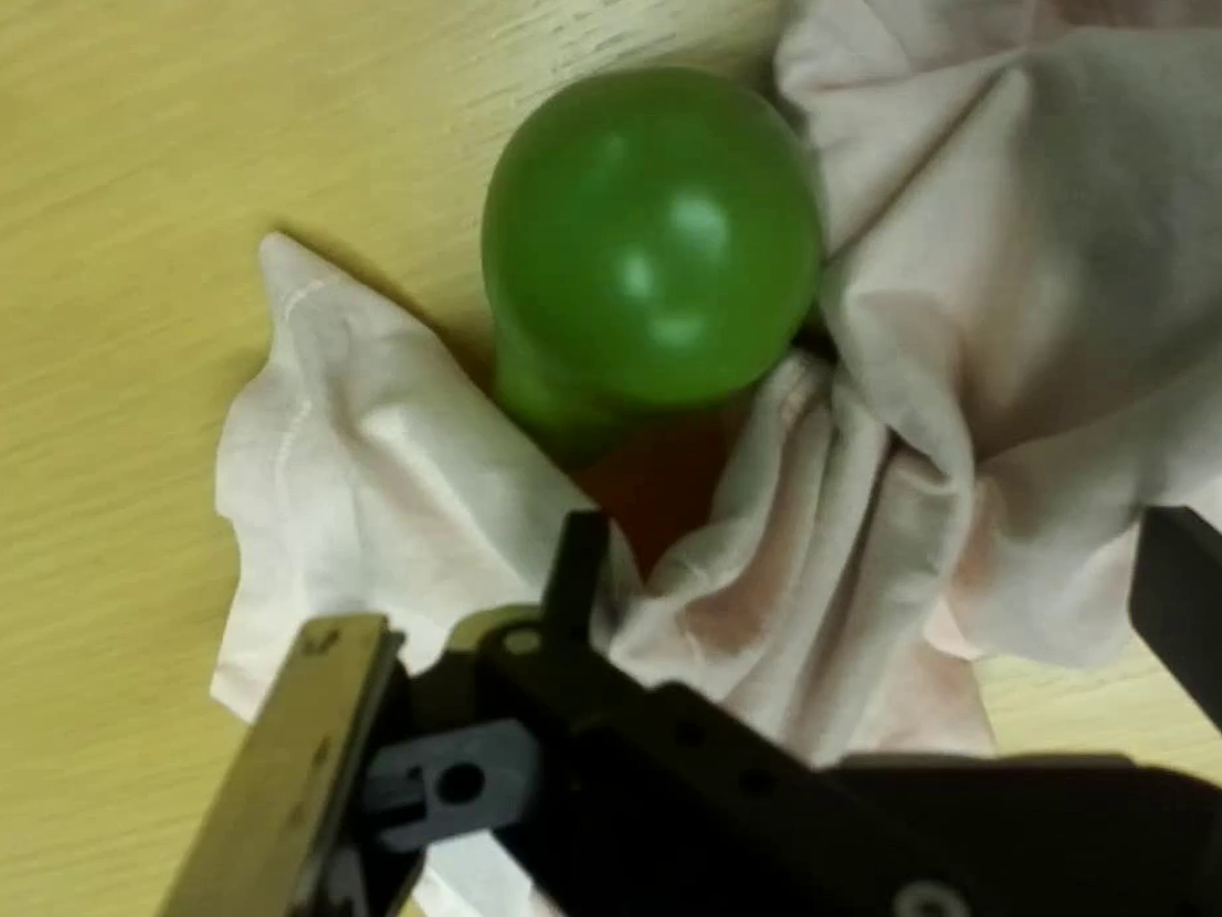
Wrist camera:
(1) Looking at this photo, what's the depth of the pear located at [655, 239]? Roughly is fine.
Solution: 160 millimetres or so.
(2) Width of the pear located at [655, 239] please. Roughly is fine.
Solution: My estimate is 62 millimetres.
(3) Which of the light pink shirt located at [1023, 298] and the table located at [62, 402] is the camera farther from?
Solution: That would be the table.
